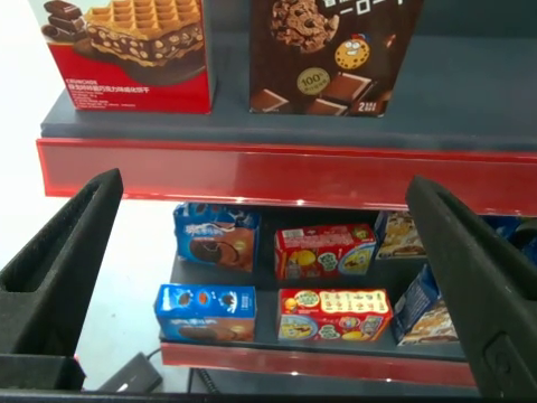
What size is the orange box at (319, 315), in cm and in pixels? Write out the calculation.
True size: about 15.3 cm
Edges: (279, 315), (392, 315)
Size in pixels = 392 - 279 = 113 px
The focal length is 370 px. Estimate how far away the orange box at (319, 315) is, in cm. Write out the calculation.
Distance from the camera = focal length * true size / size in pixels = 370 * 15.3 / 113 = 50.1 cm
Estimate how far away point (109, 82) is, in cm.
24.5
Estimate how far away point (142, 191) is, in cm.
26.6
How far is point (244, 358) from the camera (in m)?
0.557
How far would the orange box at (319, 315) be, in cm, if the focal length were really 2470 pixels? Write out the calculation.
Distance from the camera = focal length * true size / size in pixels = 2470 * 15.3 / 113 = 334.4 cm
